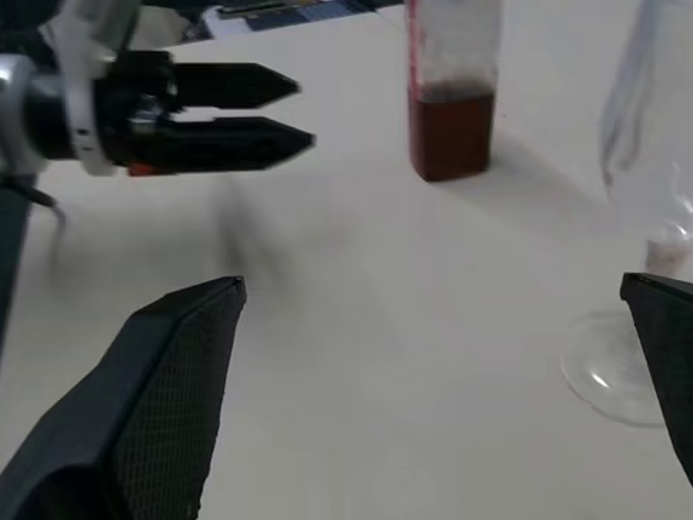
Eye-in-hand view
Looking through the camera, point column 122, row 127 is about 28.3 centimetres away.
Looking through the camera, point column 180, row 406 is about 7.4 centimetres away.
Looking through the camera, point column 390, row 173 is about 40.5 centimetres away.
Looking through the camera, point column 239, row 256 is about 34.9 centimetres away.
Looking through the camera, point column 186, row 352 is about 7.7 centimetres away.
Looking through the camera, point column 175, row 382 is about 7.3 centimetres away.
